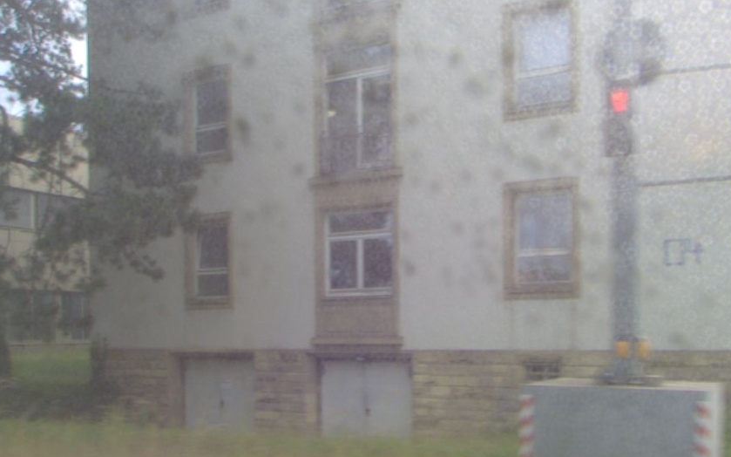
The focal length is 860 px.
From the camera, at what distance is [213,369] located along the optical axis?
21309mm

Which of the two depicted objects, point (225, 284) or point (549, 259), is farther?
point (225, 284)

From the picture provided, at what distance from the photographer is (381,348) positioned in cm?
1859

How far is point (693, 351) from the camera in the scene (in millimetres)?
15518

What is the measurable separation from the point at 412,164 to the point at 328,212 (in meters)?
2.33

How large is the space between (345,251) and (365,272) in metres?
2.25

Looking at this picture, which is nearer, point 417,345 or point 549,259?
point 417,345

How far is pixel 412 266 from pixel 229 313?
5054mm

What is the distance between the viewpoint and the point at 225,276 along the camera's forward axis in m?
22.7

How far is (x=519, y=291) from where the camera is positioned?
17.2 m

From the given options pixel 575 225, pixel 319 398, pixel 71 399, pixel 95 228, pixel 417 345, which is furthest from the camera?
pixel 71 399

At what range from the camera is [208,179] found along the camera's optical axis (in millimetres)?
21333

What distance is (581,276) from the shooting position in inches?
655

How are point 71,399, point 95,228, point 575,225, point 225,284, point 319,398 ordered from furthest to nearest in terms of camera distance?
point 225,284 → point 71,399 → point 319,398 → point 575,225 → point 95,228

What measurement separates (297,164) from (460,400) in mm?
6524

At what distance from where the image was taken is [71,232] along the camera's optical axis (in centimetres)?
1531

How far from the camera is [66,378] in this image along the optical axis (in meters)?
23.8

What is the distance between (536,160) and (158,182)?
8142 mm

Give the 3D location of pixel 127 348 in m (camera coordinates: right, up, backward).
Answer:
(-6.31, -3.03, -22.26)

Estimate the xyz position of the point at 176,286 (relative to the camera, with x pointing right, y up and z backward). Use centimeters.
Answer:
(-483, -141, -2164)

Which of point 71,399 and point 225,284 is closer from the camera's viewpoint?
point 71,399

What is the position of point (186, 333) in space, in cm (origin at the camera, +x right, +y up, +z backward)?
(-451, -254, -2132)

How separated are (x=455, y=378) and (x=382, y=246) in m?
5.91
